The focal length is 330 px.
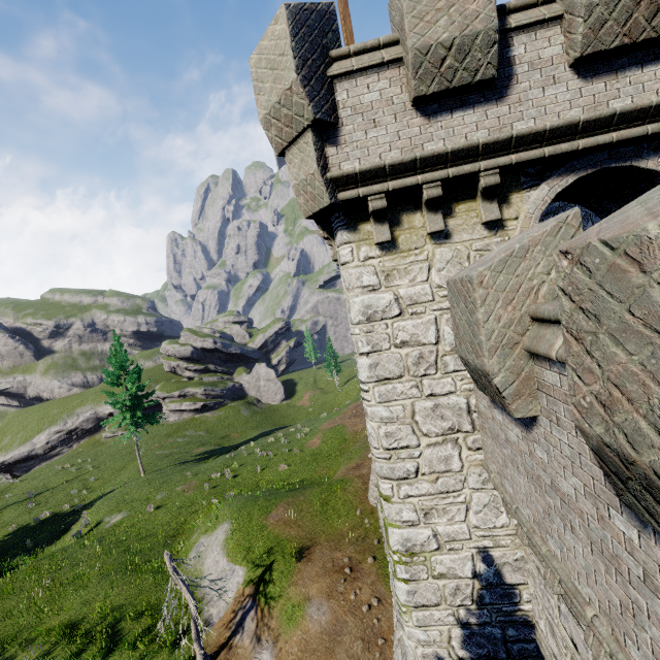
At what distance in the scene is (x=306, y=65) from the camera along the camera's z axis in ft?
18.1

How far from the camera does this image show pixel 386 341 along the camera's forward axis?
6629 mm

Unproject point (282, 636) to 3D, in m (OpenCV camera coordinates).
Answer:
(-1.74, 11.11, 11.95)

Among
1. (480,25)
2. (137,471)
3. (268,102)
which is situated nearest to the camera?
(480,25)

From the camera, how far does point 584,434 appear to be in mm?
2195

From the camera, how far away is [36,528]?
2962cm

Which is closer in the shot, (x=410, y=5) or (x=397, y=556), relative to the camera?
(x=410, y=5)

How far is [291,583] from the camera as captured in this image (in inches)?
533

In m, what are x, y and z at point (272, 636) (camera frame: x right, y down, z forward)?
(-2.09, 11.21, 12.05)

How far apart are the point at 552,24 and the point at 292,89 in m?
4.38

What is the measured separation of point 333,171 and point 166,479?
34.2 metres

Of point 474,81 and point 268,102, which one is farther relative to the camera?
point 268,102

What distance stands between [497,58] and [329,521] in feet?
60.6

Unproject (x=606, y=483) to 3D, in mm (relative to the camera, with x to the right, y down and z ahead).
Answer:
(2380, 1316, 2836)

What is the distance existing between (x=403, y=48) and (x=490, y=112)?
1.81 metres

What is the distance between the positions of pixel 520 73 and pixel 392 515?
855 cm

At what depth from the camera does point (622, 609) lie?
2.92 m

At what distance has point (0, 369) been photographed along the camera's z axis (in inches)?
2675

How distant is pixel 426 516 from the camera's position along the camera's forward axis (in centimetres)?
684

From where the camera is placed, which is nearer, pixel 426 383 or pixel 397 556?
pixel 426 383

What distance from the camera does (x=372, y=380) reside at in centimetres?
677

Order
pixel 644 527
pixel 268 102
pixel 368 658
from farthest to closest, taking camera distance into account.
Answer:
1. pixel 368 658
2. pixel 268 102
3. pixel 644 527

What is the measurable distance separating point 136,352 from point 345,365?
5038 cm
